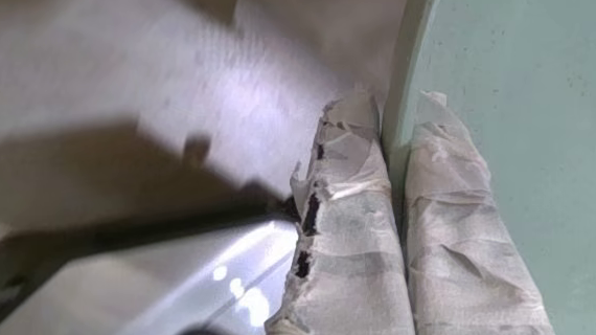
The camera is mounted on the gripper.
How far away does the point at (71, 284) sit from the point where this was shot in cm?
44.8 cm.
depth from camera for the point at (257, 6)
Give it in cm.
68.4 cm.
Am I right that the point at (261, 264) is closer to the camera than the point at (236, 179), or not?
Yes.
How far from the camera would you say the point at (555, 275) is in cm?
17.3 cm.
